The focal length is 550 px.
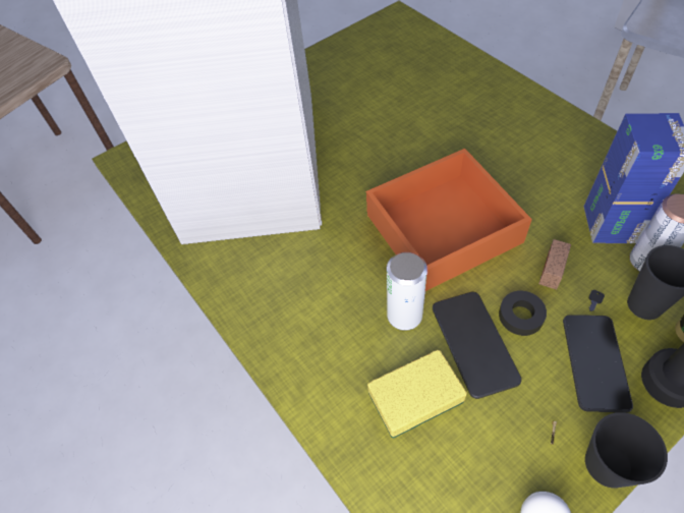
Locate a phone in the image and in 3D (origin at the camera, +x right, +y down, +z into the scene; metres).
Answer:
[596, 364], at (0.354, 0.150, 0.758)

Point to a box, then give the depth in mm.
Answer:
(555, 264), 825 mm

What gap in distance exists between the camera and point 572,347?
0.775 meters

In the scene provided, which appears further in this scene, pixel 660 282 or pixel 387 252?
pixel 387 252

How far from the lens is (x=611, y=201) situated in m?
0.809

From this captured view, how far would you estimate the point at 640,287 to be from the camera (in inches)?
29.96

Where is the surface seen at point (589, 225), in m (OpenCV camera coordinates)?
(0.407, -0.051, 0.897)

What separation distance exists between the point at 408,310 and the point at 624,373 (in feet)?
1.005

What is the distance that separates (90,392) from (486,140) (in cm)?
123.8

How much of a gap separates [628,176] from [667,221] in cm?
8.1

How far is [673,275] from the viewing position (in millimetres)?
775

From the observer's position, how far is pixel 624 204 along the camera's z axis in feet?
2.632

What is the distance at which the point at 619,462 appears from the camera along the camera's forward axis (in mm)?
687

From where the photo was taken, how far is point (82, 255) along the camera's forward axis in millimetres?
1802

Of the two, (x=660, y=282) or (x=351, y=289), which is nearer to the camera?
(x=660, y=282)

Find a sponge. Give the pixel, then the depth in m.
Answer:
[416, 393], 0.727 m

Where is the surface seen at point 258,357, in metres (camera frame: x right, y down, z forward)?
(-0.124, 0.149, 0.810)

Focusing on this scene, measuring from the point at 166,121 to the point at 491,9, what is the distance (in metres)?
2.143

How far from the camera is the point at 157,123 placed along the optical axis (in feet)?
2.388

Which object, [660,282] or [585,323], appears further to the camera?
[585,323]
